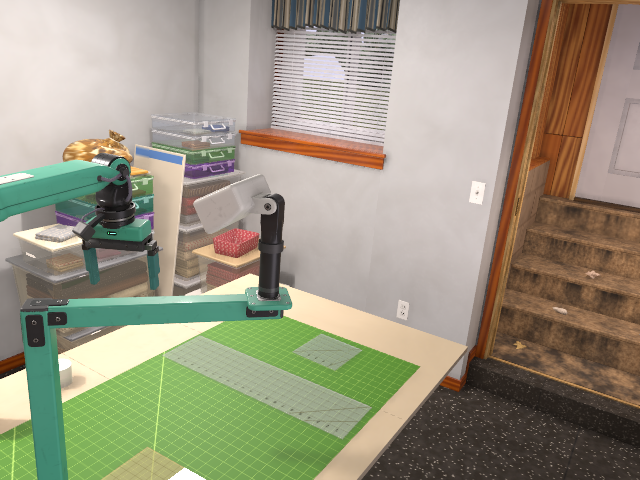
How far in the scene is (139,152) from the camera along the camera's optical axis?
10.791ft

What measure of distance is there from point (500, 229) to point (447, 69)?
2.973ft

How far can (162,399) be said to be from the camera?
1335 mm

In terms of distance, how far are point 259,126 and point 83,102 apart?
3.627 ft

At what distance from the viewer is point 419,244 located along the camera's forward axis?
10.030 feet

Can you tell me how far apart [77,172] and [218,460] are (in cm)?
66.0

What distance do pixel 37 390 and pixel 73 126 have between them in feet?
8.586

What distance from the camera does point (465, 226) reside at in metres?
2.889

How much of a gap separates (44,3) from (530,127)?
2.517 metres

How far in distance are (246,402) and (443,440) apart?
1.679 meters

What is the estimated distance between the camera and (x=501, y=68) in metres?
2.616

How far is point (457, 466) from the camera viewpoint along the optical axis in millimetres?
2535

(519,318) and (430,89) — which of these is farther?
(519,318)

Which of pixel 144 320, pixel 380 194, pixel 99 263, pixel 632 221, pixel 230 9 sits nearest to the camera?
pixel 144 320

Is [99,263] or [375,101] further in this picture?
[375,101]

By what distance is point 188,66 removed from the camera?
3568 millimetres

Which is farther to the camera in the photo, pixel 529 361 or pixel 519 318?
pixel 519 318

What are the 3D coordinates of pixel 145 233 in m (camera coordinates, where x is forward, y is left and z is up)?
(1.003, 0.321, 0.012)

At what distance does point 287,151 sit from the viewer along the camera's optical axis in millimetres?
3386

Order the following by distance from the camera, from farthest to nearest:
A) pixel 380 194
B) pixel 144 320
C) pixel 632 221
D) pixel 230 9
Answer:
pixel 632 221 → pixel 230 9 → pixel 380 194 → pixel 144 320

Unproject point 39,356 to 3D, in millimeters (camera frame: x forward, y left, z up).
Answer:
(684, 352, -146)

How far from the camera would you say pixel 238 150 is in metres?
3.617

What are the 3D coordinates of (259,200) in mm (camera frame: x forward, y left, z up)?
(698, 77, 51)
